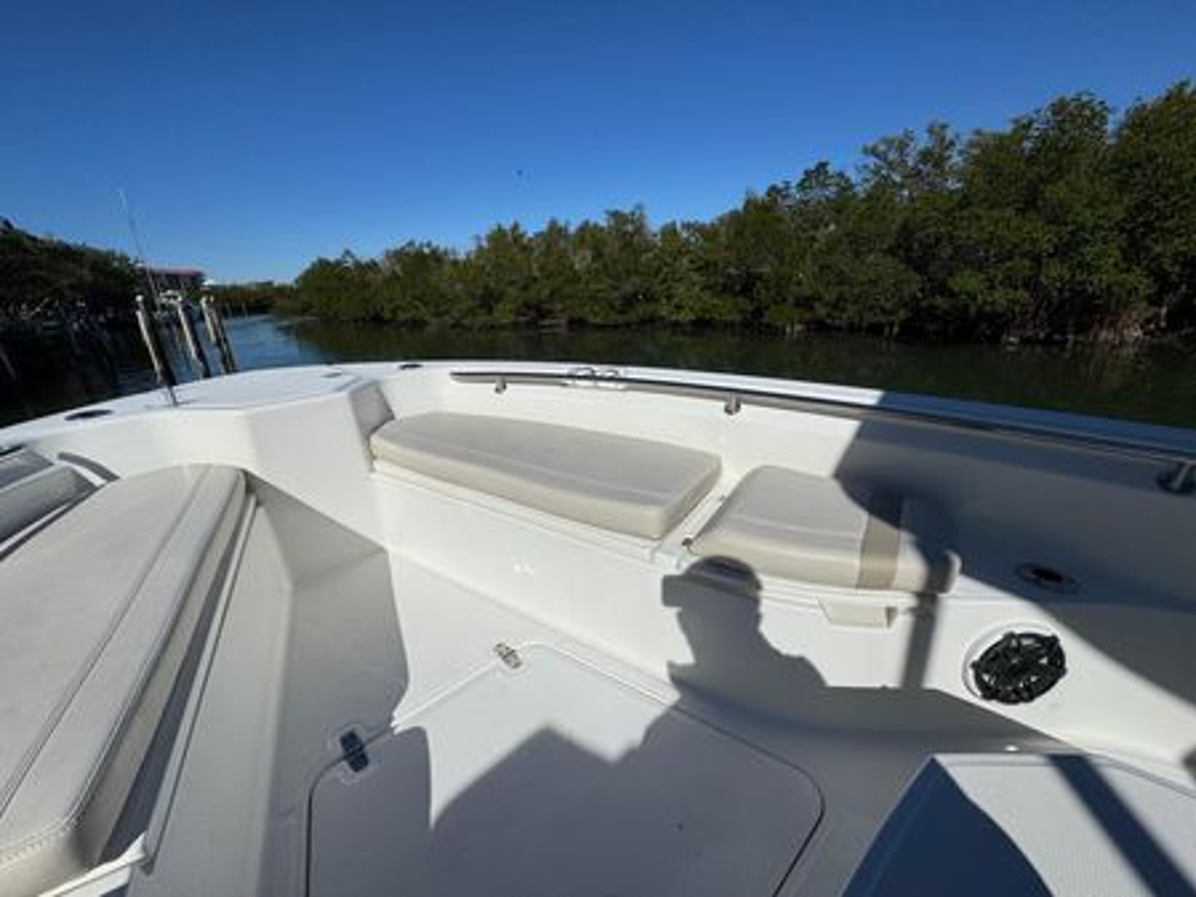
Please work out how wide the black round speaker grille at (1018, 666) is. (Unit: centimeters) Maybe 17.6 centimeters.
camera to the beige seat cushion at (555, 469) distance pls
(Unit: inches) Around 64.5 inches.
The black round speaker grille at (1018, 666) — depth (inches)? It's 45.5 inches away.
